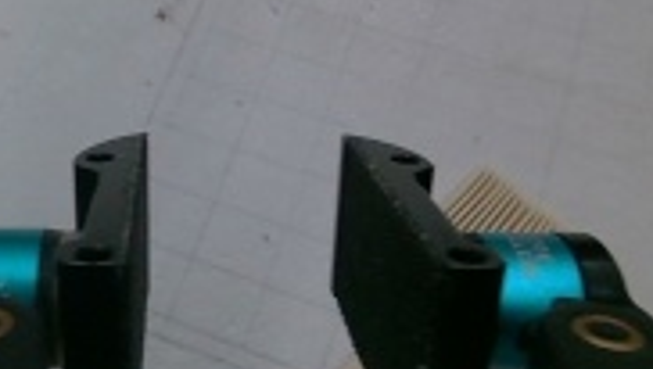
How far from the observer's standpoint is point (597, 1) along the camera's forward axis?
28.9 cm

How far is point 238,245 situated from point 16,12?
0.117m

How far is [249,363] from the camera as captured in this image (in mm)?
231

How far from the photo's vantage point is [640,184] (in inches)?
10.47

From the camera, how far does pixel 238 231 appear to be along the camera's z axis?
9.62 inches

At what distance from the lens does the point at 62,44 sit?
26.0cm

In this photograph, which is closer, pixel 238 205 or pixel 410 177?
pixel 410 177

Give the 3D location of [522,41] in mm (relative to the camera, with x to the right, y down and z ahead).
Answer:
(64, -49, 280)

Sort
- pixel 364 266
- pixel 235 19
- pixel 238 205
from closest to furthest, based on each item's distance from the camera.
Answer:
1. pixel 364 266
2. pixel 238 205
3. pixel 235 19

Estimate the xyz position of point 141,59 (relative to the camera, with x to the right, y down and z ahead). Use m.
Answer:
(-0.064, -0.043, 0.262)

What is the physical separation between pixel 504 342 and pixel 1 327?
0.162 ft

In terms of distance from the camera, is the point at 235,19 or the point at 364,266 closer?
the point at 364,266

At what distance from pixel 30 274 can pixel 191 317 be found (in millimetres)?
157

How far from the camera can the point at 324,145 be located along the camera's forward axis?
25.8 cm

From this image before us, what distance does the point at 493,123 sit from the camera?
268mm

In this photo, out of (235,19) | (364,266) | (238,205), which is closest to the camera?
(364,266)

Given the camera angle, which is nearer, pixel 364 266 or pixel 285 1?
pixel 364 266

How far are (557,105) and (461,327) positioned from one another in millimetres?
205

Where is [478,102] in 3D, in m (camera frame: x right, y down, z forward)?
(0.048, -0.027, 0.270)

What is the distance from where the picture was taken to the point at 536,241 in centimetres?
8.9

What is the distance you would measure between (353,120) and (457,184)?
0.038m

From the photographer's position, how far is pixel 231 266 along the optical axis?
24.0 centimetres

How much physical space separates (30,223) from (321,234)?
3.62 inches
